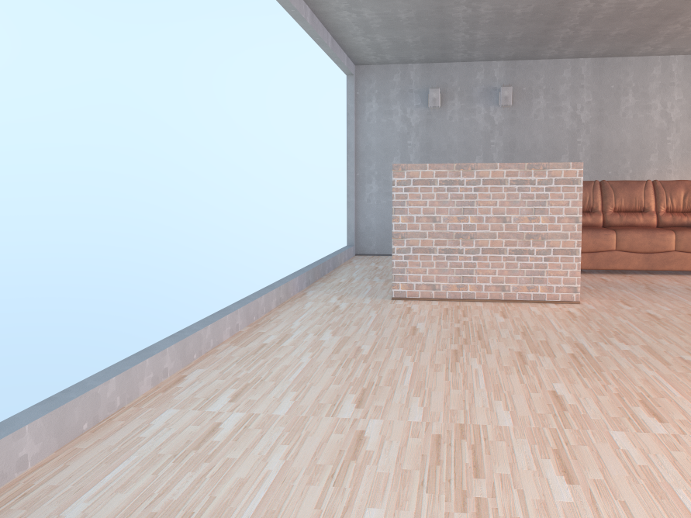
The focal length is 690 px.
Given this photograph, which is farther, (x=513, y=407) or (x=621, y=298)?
(x=621, y=298)

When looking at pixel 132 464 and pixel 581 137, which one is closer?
pixel 132 464

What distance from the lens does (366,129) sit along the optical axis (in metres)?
8.92

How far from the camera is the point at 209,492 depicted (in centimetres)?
196

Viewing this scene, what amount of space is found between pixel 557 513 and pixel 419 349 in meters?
1.90

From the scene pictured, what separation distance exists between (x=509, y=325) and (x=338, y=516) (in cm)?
277

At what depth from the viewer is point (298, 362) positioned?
135 inches

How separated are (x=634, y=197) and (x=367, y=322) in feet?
14.5

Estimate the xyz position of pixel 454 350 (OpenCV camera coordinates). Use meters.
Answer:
(0.58, 0.49, 3.67)

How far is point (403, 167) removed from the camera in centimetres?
527

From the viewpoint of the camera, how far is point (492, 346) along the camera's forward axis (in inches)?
149

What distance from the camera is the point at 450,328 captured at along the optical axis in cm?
427

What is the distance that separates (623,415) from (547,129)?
21.4 feet

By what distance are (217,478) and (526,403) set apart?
4.31ft

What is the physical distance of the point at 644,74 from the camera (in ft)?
27.3

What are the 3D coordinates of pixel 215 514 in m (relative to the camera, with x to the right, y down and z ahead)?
(-0.34, 0.67, 1.83)

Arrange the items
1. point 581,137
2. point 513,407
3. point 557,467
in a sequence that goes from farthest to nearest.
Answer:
point 581,137 → point 513,407 → point 557,467

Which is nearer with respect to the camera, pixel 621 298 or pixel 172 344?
pixel 172 344

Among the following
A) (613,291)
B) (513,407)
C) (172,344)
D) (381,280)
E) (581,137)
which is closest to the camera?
(513,407)

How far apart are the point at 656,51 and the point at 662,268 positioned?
2824 mm

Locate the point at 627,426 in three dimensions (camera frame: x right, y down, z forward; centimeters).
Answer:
(102, 60, 250)

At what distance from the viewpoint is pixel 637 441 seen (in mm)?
2344

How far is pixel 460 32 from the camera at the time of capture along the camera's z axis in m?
7.01
